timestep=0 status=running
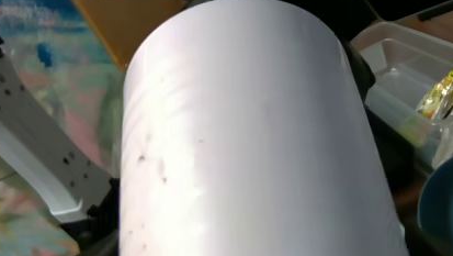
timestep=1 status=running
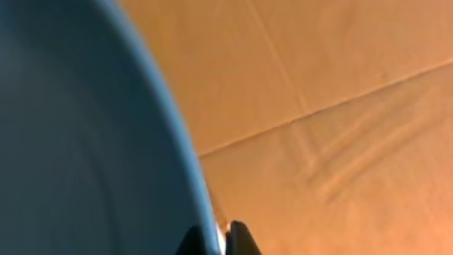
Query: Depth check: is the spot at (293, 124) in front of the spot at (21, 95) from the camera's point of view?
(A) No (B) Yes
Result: A
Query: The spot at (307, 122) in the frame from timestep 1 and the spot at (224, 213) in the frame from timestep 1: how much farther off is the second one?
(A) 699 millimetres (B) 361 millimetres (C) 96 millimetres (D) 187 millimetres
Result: C
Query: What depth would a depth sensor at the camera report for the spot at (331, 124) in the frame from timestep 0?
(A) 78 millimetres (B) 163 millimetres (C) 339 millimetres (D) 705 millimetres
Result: A
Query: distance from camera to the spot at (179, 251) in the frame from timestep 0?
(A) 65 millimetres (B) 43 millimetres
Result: A
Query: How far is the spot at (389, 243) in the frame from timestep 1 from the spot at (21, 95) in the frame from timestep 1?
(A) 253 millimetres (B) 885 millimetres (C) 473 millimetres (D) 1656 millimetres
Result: C
